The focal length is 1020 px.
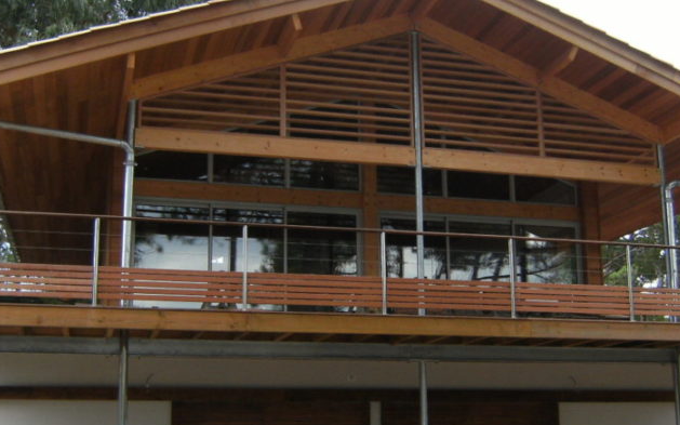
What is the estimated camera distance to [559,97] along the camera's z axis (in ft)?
44.0

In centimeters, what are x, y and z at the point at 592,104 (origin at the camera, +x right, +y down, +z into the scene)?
(336, -143, 1354)

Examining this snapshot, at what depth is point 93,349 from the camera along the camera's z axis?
10644mm

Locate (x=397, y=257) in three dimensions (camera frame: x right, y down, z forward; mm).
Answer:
(728, 576, 12900)

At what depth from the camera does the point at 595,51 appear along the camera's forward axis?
40.9 feet

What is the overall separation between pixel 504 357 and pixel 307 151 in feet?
10.7

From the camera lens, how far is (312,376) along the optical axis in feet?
40.5

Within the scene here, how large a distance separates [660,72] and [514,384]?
14.1 ft

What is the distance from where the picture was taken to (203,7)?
36.9 ft

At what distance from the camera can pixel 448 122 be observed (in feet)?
42.4

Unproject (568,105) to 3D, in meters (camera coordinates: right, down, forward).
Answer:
(3.02, -1.41, 13.51)

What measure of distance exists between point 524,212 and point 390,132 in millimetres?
2132

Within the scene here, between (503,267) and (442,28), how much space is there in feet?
10.4

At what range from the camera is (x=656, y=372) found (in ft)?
44.6

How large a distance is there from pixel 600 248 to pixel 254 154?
5510 mm

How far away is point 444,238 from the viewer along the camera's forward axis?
13266mm

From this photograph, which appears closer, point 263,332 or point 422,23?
point 263,332

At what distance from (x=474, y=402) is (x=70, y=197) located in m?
6.94

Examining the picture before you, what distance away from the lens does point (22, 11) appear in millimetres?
21160

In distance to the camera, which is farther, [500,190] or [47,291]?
[500,190]
